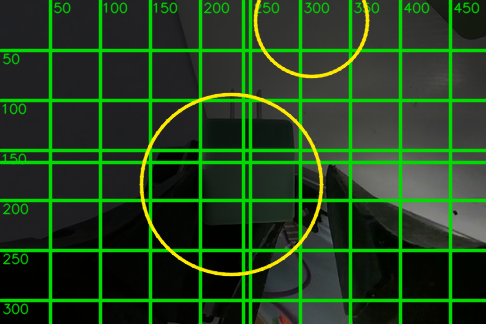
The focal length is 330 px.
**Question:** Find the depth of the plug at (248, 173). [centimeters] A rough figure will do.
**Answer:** 14

